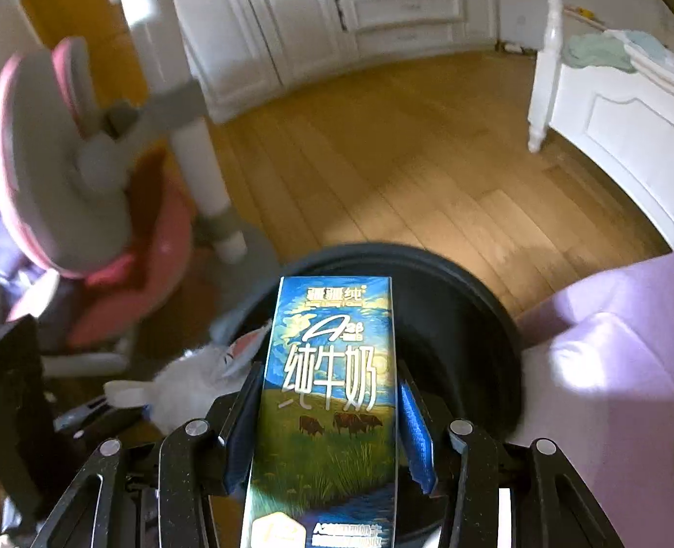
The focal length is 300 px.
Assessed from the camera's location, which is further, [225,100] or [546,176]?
[225,100]

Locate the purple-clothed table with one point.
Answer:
[614, 363]

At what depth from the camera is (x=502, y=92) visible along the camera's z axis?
1.18 meters

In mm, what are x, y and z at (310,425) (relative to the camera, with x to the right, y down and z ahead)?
(-9, 50, 91)

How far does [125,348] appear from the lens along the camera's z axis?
462 millimetres

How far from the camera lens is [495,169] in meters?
0.87

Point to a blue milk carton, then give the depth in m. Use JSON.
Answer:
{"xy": [327, 412], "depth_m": 0.094}

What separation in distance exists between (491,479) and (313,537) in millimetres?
56

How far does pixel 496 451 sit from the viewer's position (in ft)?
0.20

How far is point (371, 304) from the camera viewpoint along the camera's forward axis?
12.2 centimetres

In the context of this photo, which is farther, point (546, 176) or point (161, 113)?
point (546, 176)

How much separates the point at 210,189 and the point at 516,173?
924 mm

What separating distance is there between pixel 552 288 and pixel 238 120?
1.59 metres

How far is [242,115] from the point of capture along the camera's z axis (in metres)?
1.45

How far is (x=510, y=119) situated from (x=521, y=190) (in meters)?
0.50

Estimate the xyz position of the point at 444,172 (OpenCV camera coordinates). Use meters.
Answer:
(0.349, -0.333, 0.895)

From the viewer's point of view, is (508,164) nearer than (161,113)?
No

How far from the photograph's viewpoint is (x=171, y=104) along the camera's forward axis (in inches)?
15.40

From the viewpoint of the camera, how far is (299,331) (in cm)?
11.6
